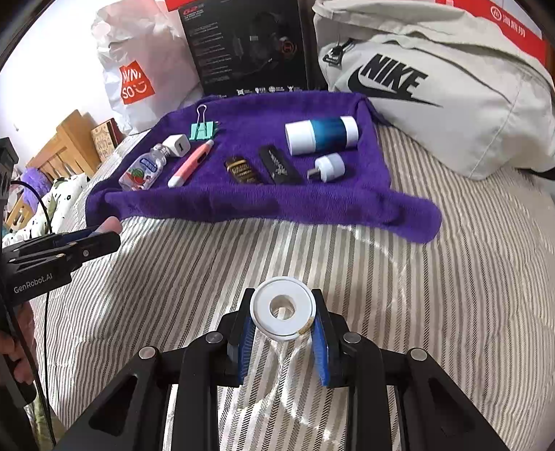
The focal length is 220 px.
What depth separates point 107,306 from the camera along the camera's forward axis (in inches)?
6.60

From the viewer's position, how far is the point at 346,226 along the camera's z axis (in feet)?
0.589

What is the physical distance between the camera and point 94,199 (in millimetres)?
210

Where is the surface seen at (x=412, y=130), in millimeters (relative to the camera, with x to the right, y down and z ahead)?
(165, -120, 221)

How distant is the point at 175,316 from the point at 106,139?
0.818m

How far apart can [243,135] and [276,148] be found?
0.246ft

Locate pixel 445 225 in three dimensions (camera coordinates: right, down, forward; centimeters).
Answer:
(15.4, -0.2, 16.2)

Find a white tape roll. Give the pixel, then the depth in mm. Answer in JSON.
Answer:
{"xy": [283, 312], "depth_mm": 111}

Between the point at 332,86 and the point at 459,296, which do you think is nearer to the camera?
the point at 459,296

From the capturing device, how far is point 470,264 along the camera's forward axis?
13.6 cm

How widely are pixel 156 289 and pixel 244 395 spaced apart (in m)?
0.118

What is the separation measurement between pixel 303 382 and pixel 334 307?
0.055 meters

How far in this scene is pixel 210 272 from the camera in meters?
0.174

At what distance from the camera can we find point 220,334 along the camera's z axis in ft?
0.257

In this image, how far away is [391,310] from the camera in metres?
0.132

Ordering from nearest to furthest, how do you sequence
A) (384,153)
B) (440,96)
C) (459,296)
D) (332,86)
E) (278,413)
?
(278,413)
(459,296)
(440,96)
(384,153)
(332,86)

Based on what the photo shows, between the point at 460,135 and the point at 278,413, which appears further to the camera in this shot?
the point at 460,135

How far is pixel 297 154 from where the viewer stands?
23.7cm
